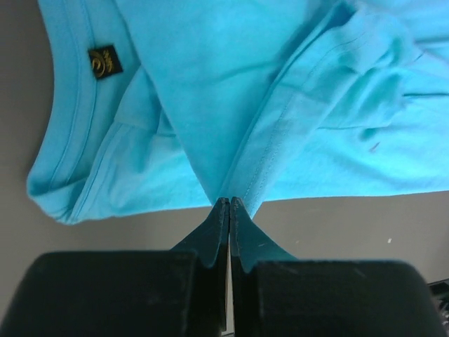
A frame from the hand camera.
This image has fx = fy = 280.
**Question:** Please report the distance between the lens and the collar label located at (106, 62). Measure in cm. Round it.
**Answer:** 15

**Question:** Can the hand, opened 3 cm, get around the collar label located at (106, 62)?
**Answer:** Yes

